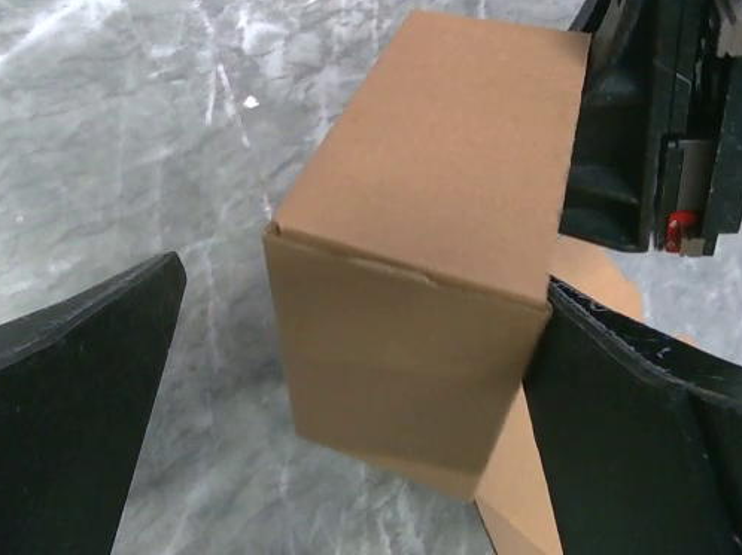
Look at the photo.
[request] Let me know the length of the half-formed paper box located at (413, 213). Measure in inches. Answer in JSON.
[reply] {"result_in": 5.6}
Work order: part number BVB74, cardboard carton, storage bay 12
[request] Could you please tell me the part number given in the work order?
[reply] Part number BVB74
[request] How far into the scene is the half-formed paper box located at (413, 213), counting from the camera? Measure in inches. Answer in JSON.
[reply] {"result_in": 4.8}
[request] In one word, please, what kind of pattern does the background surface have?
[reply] Marbled
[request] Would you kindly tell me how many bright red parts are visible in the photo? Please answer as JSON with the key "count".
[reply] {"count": 1}
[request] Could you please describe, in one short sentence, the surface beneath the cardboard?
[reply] It is a grey, stone-like surface with pale streaks.
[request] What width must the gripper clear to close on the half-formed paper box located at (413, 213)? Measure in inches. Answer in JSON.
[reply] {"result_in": 2.3}
